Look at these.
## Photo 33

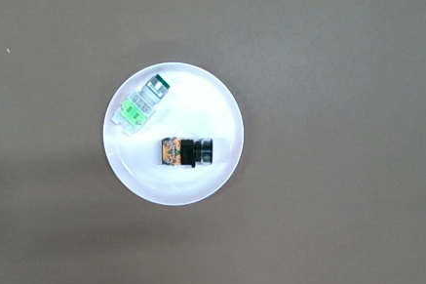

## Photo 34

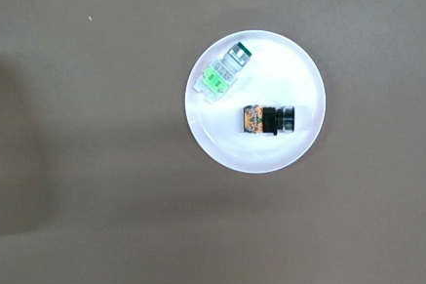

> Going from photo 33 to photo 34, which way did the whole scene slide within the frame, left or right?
right
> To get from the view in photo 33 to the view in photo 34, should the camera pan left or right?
left
